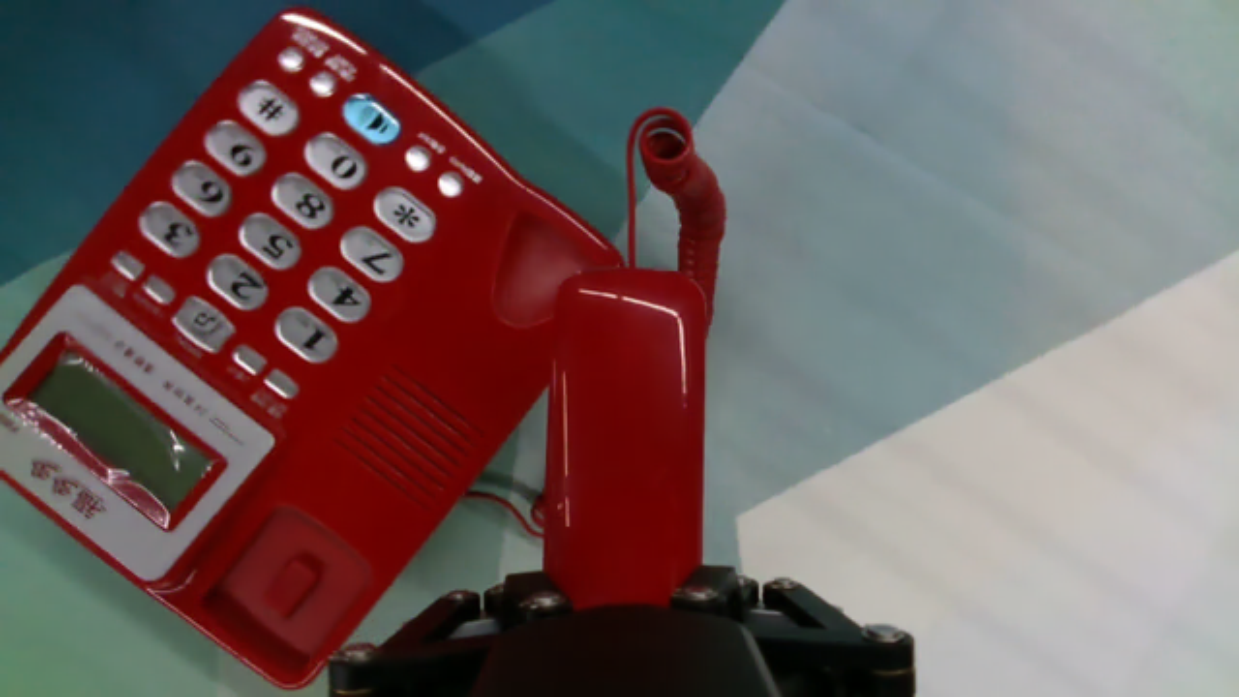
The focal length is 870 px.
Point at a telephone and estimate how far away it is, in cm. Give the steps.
Pixel: (277, 351)
Endpoints: (113, 566), (465, 126)
Size in pixels = sqrt((465 - 113)^2 + (566 - 126)^2) = 563 px
True size: about 19.7 cm
Distance from the camera = focal length * true size / size in pixels = 870 * 19.7 / 563 = 30.4 cm
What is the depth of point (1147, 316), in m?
0.354
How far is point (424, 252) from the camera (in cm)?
32.4
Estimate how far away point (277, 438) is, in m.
0.311
